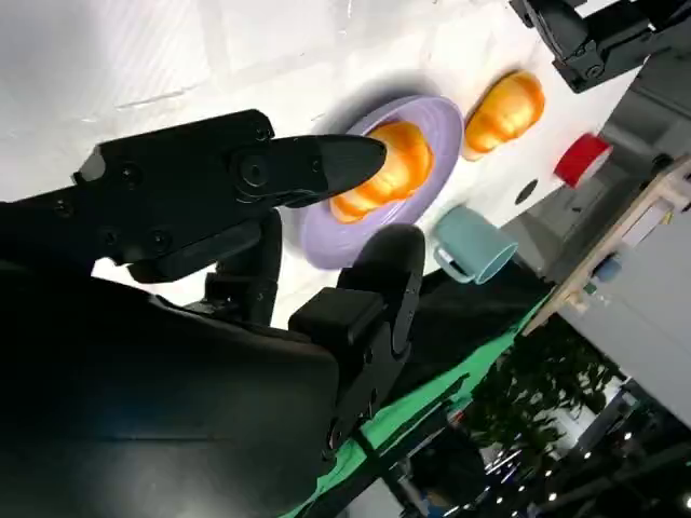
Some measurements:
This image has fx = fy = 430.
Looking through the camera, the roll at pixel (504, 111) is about 428 mm away.
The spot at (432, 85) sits 370 mm from the camera.
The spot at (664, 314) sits 2164 mm from the camera.
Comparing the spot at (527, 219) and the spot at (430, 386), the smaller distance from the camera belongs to the spot at (430, 386).
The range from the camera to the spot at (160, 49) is 207 mm.
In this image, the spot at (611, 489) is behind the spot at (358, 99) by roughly 3716 mm.
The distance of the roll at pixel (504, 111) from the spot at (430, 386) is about 728 mm.
